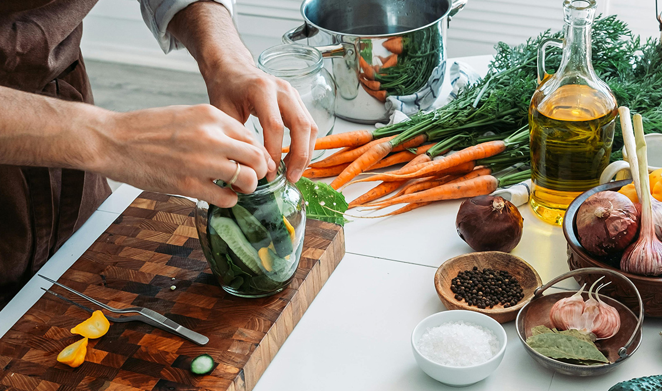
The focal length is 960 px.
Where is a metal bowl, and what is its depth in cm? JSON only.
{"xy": [605, 346], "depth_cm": 86.8}
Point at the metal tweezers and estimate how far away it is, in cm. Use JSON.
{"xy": [137, 310], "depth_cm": 93.2}
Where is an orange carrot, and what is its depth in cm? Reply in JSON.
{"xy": [443, 162], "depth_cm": 115.1}
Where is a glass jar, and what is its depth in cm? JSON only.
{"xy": [255, 238], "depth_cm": 89.5}
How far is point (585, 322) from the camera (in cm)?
86.6
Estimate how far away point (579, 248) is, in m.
0.91
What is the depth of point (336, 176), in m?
1.24
